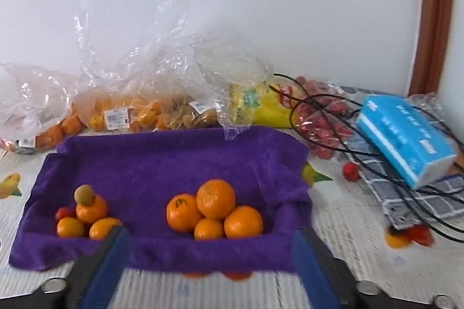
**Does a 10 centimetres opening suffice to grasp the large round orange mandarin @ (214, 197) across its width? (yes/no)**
Yes.

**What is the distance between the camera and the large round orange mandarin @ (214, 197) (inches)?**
About 11.7 inches.

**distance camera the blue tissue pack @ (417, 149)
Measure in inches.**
About 12.2 inches.

